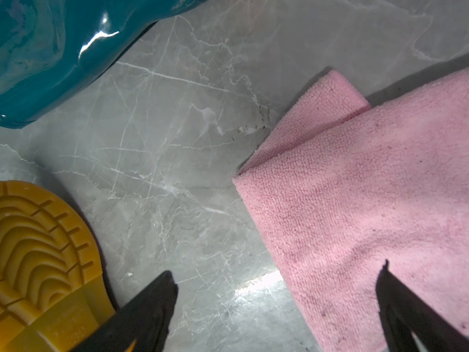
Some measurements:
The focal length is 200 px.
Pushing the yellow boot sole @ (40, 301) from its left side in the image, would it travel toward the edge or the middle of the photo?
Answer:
the middle
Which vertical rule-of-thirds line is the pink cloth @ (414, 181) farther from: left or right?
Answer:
left
